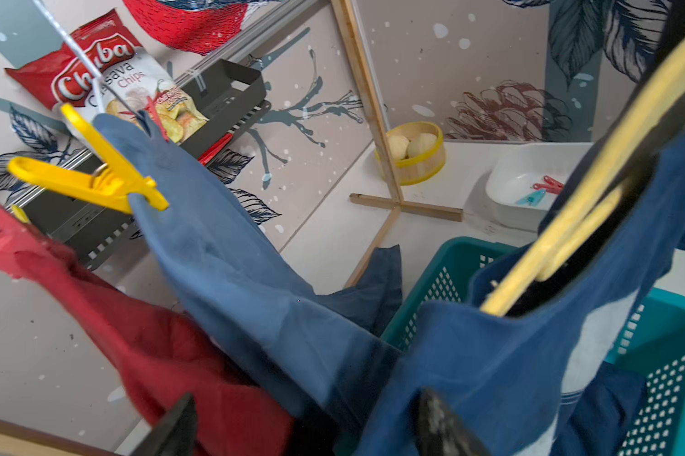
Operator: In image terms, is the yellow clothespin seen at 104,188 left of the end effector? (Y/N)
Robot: Y
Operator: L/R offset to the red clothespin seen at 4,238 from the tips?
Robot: From here, 11.8 centimeters left.
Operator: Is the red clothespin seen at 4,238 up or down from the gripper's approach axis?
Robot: It's up.
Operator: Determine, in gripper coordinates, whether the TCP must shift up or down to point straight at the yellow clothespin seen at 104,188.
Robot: It's up.
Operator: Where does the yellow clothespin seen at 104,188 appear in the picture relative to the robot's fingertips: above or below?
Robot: The yellow clothespin seen at 104,188 appears above the robot's fingertips in the picture.
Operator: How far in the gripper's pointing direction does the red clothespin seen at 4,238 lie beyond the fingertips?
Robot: Approximately 4.5 centimeters.
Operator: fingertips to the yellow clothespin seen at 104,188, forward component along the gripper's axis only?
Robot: Around 5.8 centimeters to go.
